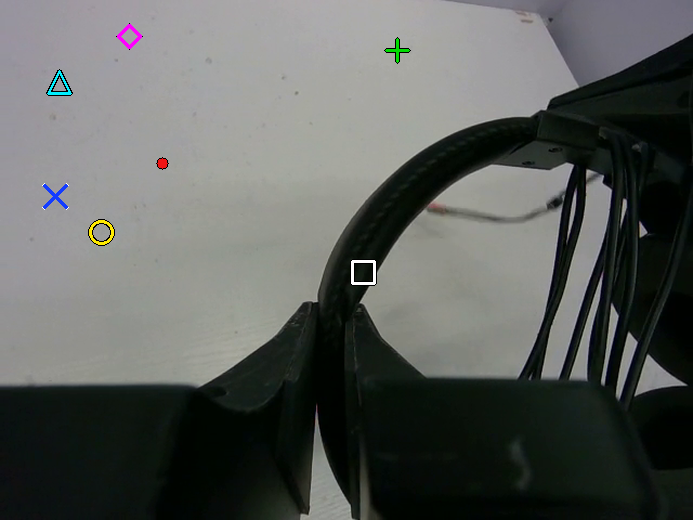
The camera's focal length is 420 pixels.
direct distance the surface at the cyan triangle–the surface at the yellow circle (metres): 0.174
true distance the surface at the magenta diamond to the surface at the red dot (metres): 0.172
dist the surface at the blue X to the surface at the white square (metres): 0.380
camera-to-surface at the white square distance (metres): 0.122
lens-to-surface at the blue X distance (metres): 0.380
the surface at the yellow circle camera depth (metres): 0.381
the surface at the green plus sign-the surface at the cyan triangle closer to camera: surface at the cyan triangle
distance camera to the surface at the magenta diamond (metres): 0.473
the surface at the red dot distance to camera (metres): 0.427
